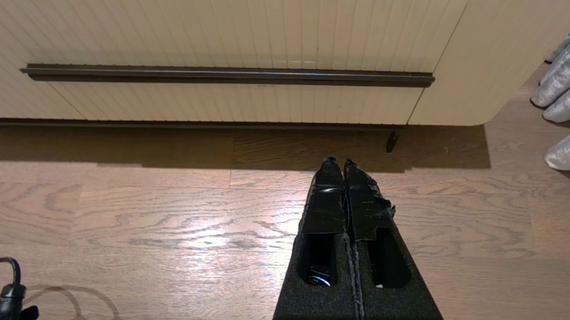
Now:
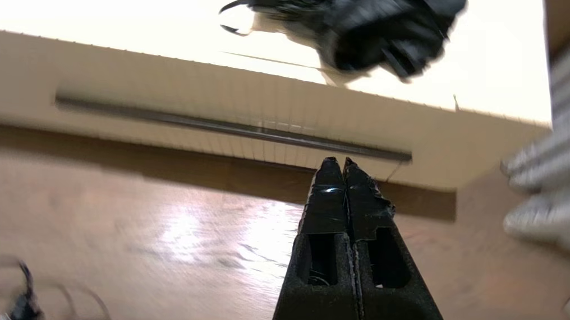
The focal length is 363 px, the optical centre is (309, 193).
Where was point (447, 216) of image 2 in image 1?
[480, 164]
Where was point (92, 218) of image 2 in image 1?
[91, 213]
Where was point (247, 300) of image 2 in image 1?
[269, 281]
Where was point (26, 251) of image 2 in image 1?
[23, 255]
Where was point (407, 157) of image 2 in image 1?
[428, 79]
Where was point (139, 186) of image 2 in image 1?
[138, 174]
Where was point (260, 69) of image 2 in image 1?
out of view
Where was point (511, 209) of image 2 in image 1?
[553, 144]
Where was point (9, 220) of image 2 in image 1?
[3, 226]
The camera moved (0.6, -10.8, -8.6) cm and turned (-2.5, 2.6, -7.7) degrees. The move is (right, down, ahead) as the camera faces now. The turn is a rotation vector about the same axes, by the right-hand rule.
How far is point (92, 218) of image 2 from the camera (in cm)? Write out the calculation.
Match in image 1: (91, 213)
Lens distortion: small
Corrected for the turn = (91, 213) rotated by (2.5, -2.6, 7.7) degrees = (68, 166)
Parallax in y = 166 - 218 = -52 px
Pixels from centre = 166 - 193 = -27 px
Depth = (focal length * move down - pixels from centre * move ahead) / parallax = (363 * (-10.8) - (-27) * (-8.6)) / (-52) = (-3920.4 - 232.2) / (-52) = -4152.6 / (-52) = 79.9 cm
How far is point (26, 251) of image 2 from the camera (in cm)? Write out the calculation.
Match in image 1: (23, 255)
Lens distortion: small
Corrected for the turn = (23, 255) rotated by (2.5, -2.6, 7.7) degrees = (-8, 200)
Parallax in y = 200 - 251 = -51 px
Pixels from centre = 200 - 193 = 7 px
Depth = (focal length * move down - pixels from centre * move ahead) / parallax = (363 * (-10.8) - 7 * (-8.6)) / (-51) = (-3920.4 - (-60.2)) / (-51) = -3860.2 / (-51) = 75.7 cm
